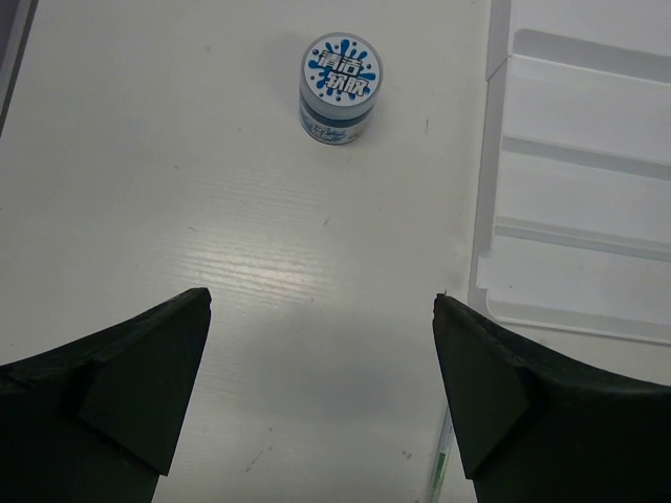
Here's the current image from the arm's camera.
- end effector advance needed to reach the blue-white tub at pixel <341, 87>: 0.213 meters.
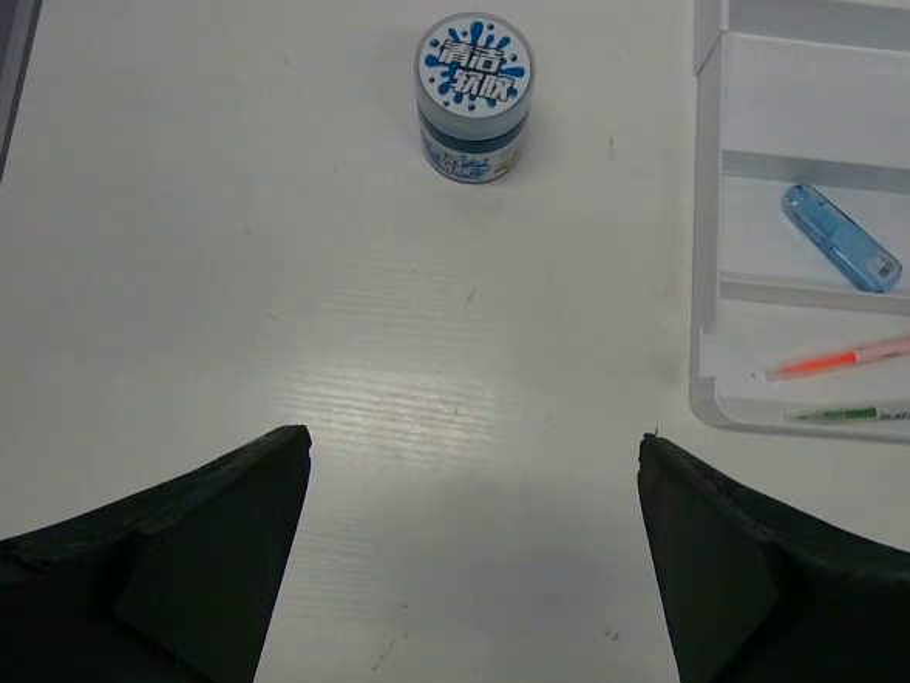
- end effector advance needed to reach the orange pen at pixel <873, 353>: 0.163 meters.
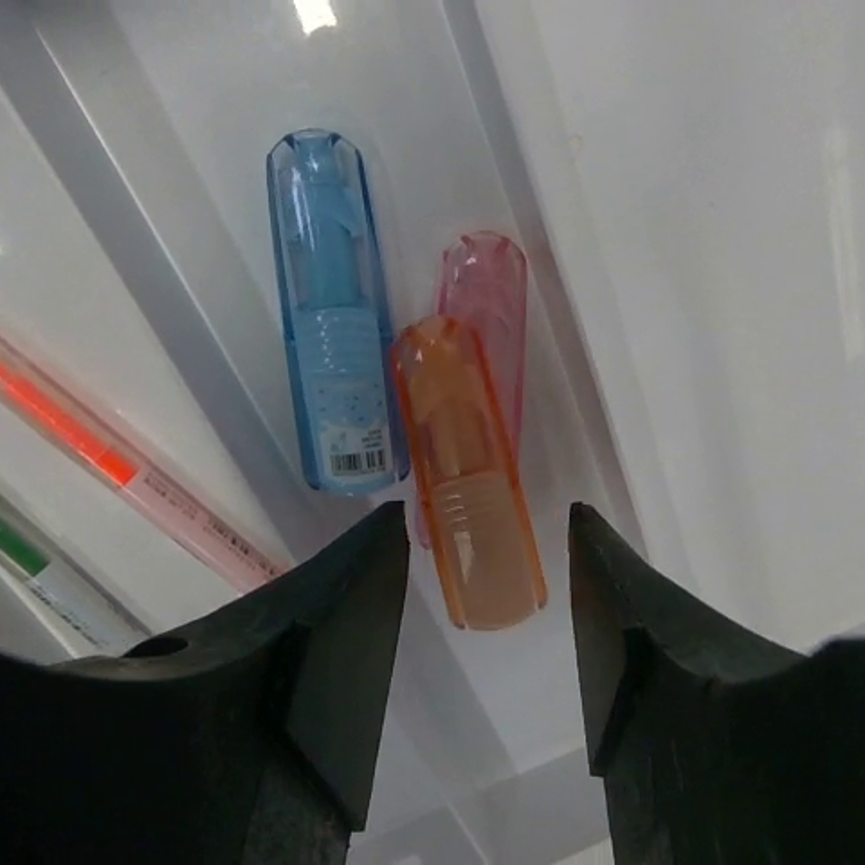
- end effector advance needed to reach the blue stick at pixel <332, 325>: 0.038 meters.
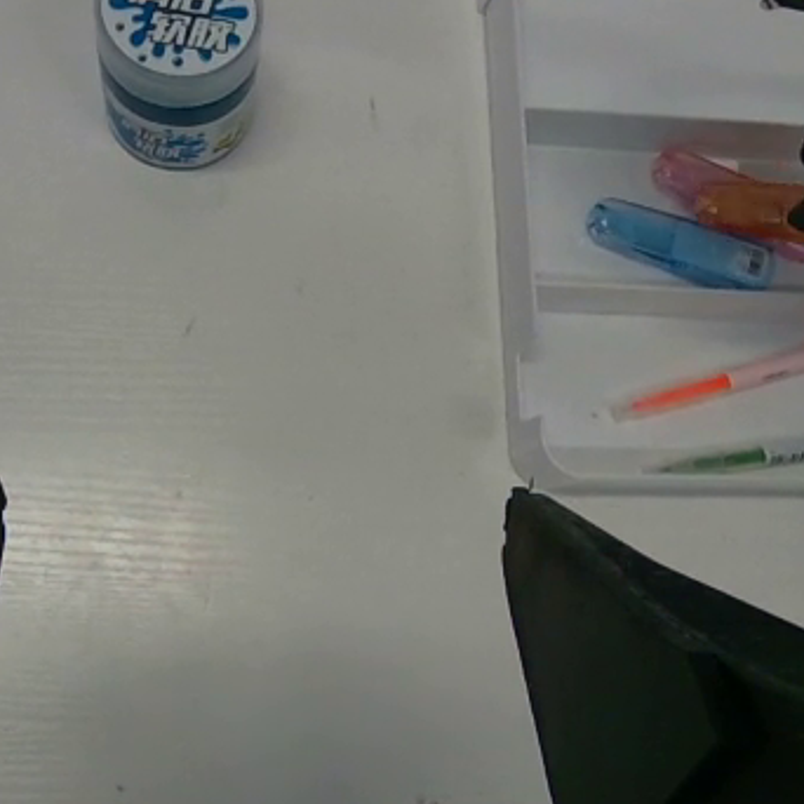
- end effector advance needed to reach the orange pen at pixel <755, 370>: 0.189 meters.
